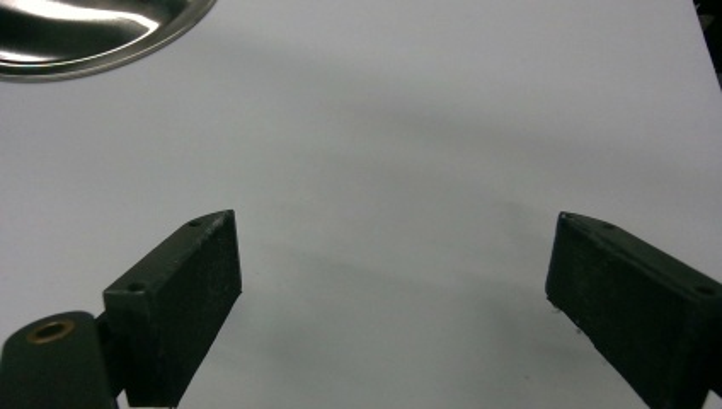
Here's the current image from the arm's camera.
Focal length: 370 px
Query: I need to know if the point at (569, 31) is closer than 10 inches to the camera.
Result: yes
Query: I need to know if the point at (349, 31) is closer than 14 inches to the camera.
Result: yes
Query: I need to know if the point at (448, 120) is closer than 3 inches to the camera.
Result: no
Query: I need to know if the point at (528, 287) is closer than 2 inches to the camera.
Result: no
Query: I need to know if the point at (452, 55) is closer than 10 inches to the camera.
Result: yes
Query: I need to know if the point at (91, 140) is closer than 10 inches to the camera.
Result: yes
